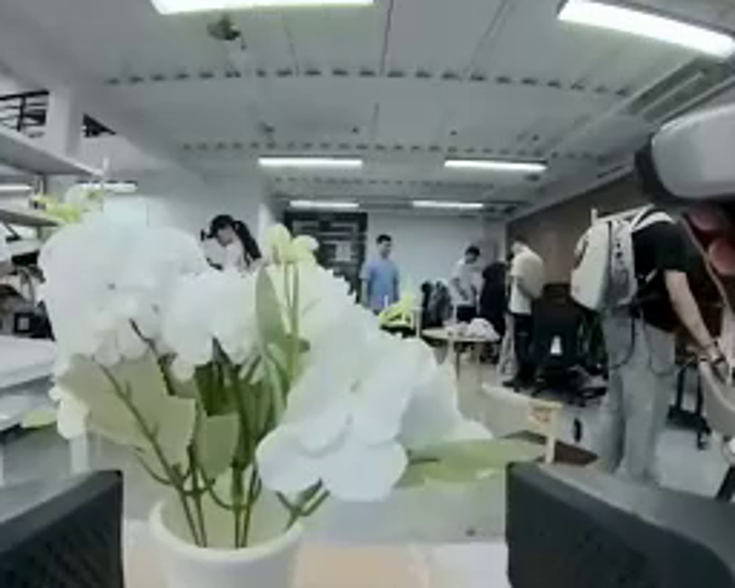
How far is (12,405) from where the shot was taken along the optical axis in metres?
2.323

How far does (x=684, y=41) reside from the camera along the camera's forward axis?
2.038 meters

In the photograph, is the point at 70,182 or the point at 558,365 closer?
the point at 70,182

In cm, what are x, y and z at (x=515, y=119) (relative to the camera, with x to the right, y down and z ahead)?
(160.5, -184.9, 434.2)

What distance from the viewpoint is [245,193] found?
458.1cm

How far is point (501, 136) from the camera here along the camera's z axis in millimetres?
4814

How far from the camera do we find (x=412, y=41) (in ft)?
9.872

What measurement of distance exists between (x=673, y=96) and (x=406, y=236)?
308.1 centimetres

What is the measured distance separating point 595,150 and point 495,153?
1.204 meters

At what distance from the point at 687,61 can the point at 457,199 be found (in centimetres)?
273.8

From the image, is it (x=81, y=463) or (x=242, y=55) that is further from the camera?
(x=242, y=55)

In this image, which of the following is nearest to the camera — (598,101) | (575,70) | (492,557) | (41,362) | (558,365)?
(492,557)

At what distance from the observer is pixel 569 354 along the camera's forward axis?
4260 millimetres

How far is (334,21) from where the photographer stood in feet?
8.962

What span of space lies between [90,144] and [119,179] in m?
0.569

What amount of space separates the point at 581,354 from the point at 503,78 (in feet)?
9.187

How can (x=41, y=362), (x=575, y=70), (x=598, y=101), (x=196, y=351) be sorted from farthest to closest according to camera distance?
(x=598, y=101), (x=575, y=70), (x=41, y=362), (x=196, y=351)

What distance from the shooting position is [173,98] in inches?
149.72

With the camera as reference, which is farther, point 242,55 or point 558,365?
point 558,365

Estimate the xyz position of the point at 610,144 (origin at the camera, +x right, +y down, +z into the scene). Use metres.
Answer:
(2.841, -1.688, 4.578)

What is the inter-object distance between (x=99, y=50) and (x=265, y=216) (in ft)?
8.108

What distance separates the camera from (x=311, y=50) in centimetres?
313.2

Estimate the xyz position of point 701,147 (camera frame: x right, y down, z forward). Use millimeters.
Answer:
(111, -46, 121)
